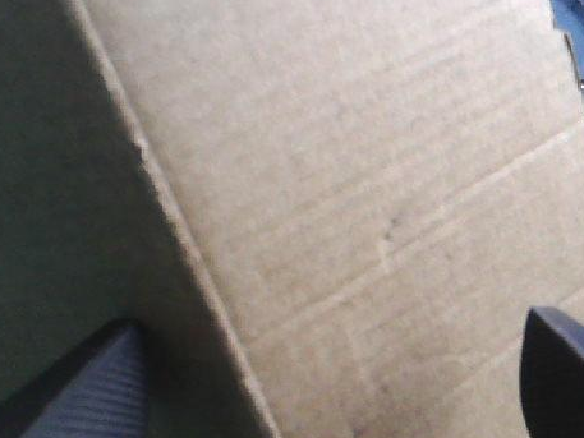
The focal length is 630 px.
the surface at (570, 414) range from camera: 0.10 m
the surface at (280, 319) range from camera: 0.12 m
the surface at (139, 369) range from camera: 0.12 m
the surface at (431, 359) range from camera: 0.14 m
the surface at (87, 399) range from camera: 0.10 m
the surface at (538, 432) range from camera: 0.11 m
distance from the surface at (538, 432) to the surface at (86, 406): 0.08 m
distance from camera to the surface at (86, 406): 0.10 m
